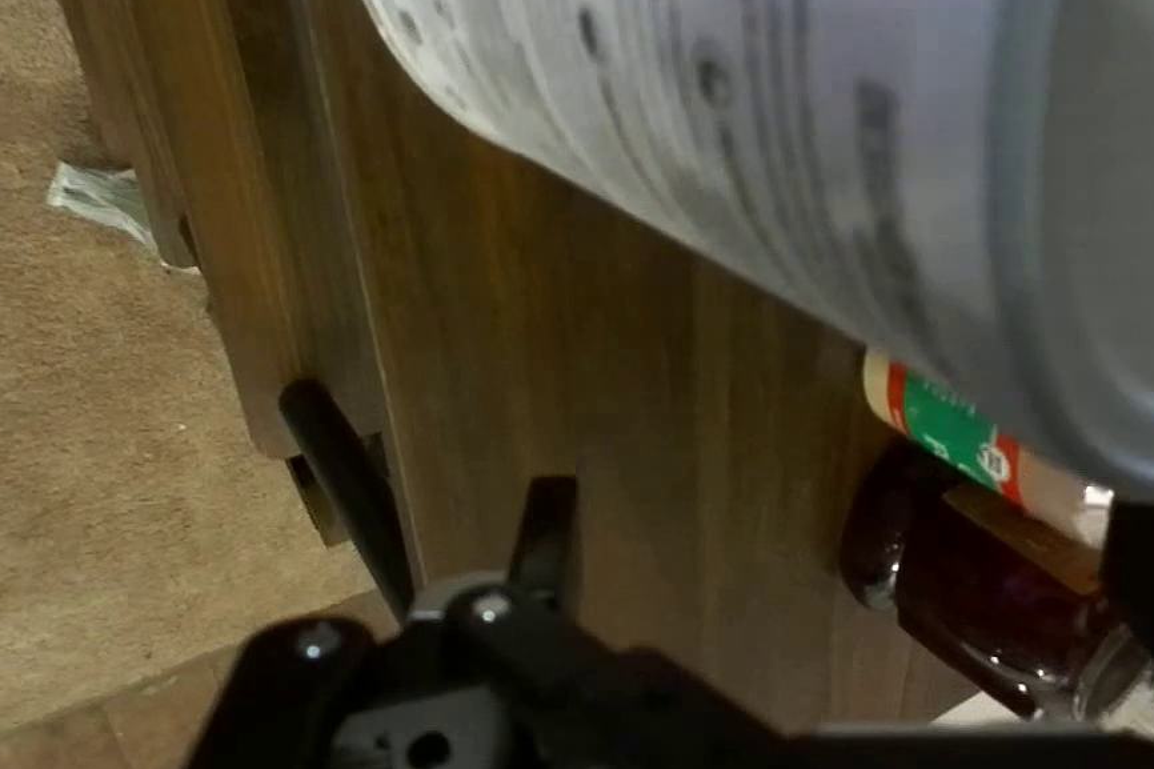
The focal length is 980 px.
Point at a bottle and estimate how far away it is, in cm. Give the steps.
Pixel: (989, 585)
Edge pixels: (860, 490), (1129, 687)
Size in pixels = √((1129 - 860)² + (687 - 490)²) = 333 px
Physical size ≈ 9.3 cm
Depth = focal length · physical size / size in pixels = 980 · 9.3 / 333 = 27.4 cm
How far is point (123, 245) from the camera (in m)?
1.204
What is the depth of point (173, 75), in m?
0.469
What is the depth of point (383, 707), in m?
0.108
